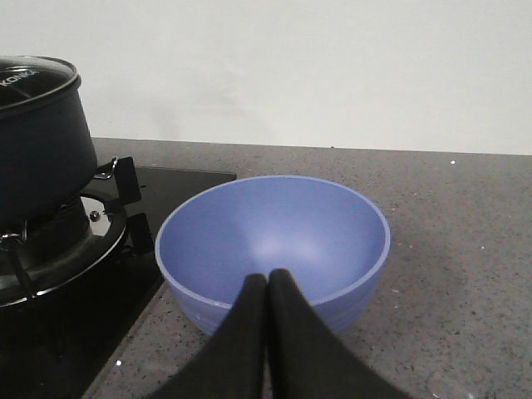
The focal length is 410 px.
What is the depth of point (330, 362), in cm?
7.0
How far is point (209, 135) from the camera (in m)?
0.594
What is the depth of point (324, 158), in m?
0.524
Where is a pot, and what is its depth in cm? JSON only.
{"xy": [38, 150], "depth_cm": 29.2}
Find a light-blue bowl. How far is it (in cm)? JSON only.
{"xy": [274, 244], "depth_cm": 33.6}
